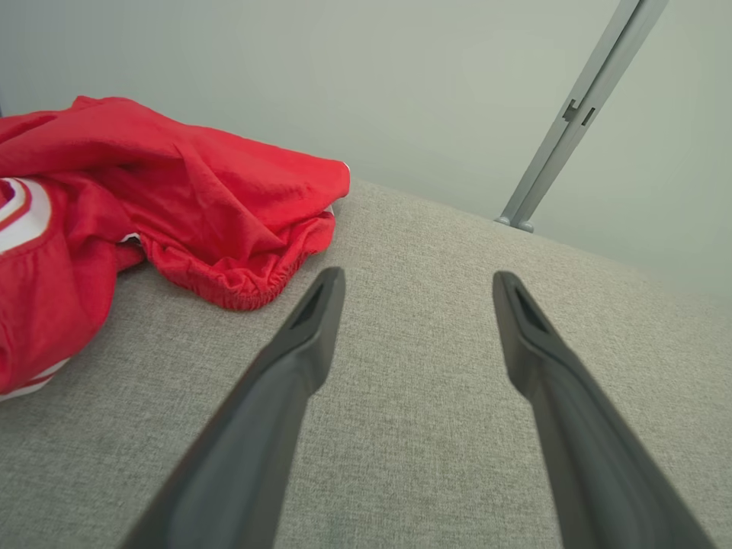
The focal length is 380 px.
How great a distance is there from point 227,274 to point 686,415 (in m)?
0.35

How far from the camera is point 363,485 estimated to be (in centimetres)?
17.8

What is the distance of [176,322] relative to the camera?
0.705ft

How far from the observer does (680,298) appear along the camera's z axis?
0.42 meters

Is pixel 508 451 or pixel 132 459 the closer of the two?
pixel 132 459

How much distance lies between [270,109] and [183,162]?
43.6 cm

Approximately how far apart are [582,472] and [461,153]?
2.197 feet

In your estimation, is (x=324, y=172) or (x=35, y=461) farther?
(x=324, y=172)

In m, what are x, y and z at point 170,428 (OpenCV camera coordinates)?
(-0.086, 0.068, 0.175)

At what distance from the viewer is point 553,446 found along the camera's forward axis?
0.224 feet

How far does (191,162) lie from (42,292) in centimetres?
8.7

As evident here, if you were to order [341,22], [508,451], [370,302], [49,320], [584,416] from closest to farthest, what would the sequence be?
[584,416], [49,320], [508,451], [370,302], [341,22]

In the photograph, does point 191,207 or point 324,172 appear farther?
point 324,172

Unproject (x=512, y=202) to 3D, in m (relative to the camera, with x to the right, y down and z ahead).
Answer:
(0.303, -0.148, 0.743)

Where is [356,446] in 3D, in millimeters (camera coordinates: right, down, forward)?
(-4, 86, 190)

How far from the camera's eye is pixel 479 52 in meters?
0.55

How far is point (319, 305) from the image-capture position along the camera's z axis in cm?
9.7

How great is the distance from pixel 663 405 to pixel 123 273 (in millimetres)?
385

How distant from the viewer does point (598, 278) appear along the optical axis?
394mm

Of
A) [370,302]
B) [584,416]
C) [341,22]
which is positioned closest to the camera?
[584,416]

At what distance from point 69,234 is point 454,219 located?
0.33 m

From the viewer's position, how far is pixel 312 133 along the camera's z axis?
61.8cm

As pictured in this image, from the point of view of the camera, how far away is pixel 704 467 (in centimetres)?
23.2
